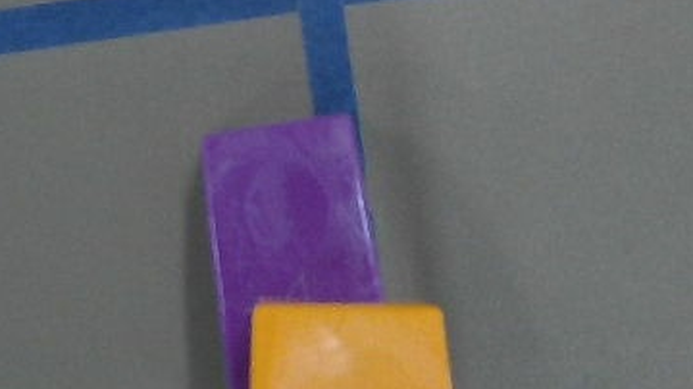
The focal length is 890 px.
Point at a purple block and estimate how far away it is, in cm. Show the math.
Location: (285, 185)
Edge pixels: (220, 299), (380, 278)
Size in pixels = √((380 − 220)² + (299 − 278)²) = 161 px
Real size ≈ 3.1 cm
Distance = focal length × real size / size in pixels = 890 × 3.1 / 161 = 17.1 cm
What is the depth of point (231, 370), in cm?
17.2
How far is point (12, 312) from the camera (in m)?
0.20
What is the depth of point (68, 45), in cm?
20.0
